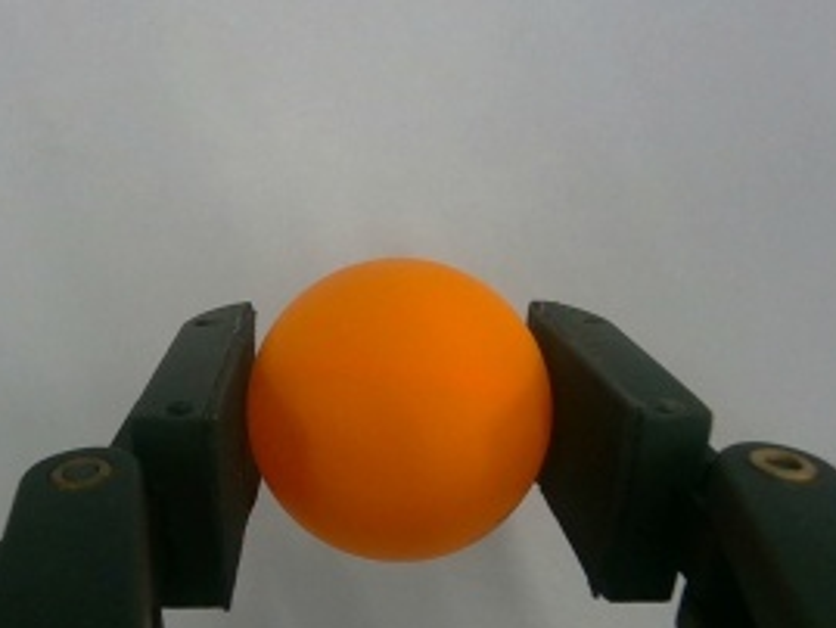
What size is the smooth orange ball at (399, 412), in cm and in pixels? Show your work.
Real span: about 4.2 cm
Edge pixels: (399, 259), (399, 558)
Span in pixels = 558 - 259 = 299 px
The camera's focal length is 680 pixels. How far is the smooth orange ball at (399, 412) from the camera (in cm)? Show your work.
Depth = focal length * real span / span in pixels = 680 * 4.2 / 299 = 9.6 cm
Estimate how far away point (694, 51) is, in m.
0.140
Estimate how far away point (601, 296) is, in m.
0.141
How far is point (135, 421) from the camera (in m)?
0.077
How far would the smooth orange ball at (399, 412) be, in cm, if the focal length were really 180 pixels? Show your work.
Depth = focal length * real span / span in pixels = 180 * 4.2 / 299 = 2.5 cm
